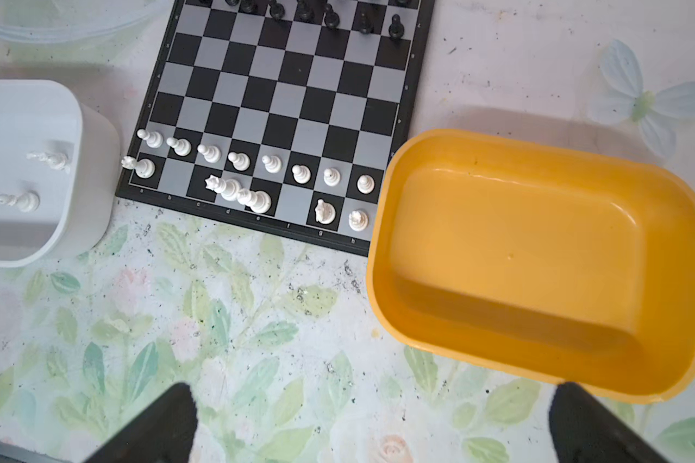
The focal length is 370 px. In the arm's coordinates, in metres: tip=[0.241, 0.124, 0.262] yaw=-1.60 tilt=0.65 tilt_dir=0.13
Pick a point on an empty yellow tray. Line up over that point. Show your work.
Empty yellow tray: pixel (538, 243)
Where the gripper would land: (400, 301)
Error right in the image ≈ 0.127 m
Error up in the image ≈ 0.047 m
Image right, in the arm's axes = (cos(yaw), sin(yaw)) = (cos(-1.60), sin(-1.60)) = (-0.029, -1.000)
Image up, in the arm's axes = (-sin(yaw), cos(yaw)) = (1.000, -0.029)
Move = error right · image right + error up · image up = 0.127 · (-0.029, -1.000) + 0.047 · (1.000, -0.029) = (0.043, -0.128) m
Goal = tip + move = (0.241, 0.124) + (0.043, -0.128) = (0.284, -0.004) m
Length of the move = √(0.043² + (-0.128)²) = 0.135 m
Lined up before the move (within 0.02 m)? 0.135 ≥ 0.02, so no
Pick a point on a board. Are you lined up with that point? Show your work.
Board: pixel (292, 88)
Where the gripper would land: (400, 301)
Error right in the image ≈ -0.109 m
Error up in the image ≈ 0.196 m
Image right, in the arm's axes = (cos(yaw), sin(yaw)) = (cos(-1.60), sin(-1.60)) = (-0.029, -1.000)
Image up, in the arm's axes = (-sin(yaw), cos(yaw)) = (1.000, -0.029)
Move = error right · image right + error up · image up = -0.109 · (-0.029, -1.000) + 0.196 · (1.000, -0.029) = (0.199, 0.103) m
Goal = tip + move = (0.241, 0.124) + (0.199, 0.103) = (0.440, 0.227) m
Length of the move = √(0.199² + 0.103²) = 0.224 m
Lined up (within 0.02 m)? 0.224 ≥ 0.02, so no
